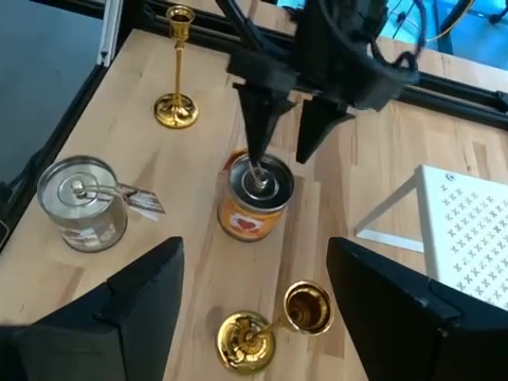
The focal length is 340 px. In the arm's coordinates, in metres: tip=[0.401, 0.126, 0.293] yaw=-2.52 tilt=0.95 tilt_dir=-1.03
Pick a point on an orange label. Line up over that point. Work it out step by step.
Orange label: pixel (247, 222)
Where the gripper would land: (206, 363)
Error right in the image ≈ 0.037 m
Error up in the image ≈ 0.138 m
Image right, in the arm's axes = (cos(yaw), sin(yaw)) = (cos(-2.52), sin(-2.52)) = (-0.813, -0.582)
Image up, in the arm's axes = (-sin(yaw), cos(yaw)) = (0.582, -0.813)
Move = error right * image right + error up * image up = 0.037 * (-0.813, -0.582) + 0.138 * (0.582, -0.813) = (0.050, -0.134) m
Goal = tip + move = (0.401, 0.126) + (0.050, -0.134) = (0.451, -0.008) m
Length of the move = sqrt(0.050^2 + (-0.134)^2) = 0.143 m
Lined up to begin with (within 0.02 m)? 0.143 >= 0.02, so no
